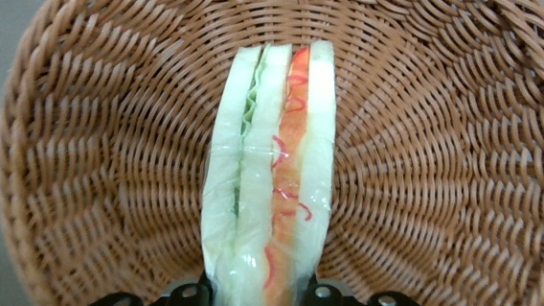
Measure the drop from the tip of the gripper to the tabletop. 79 mm
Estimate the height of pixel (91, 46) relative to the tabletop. 39 mm
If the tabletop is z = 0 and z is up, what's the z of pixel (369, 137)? 15 mm
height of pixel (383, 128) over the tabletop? 16 mm
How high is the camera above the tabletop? 230 mm
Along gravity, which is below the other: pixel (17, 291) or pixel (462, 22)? pixel (17, 291)
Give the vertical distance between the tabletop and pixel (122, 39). 29 mm
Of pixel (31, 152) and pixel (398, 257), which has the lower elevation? pixel (398, 257)
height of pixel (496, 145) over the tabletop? 30 mm
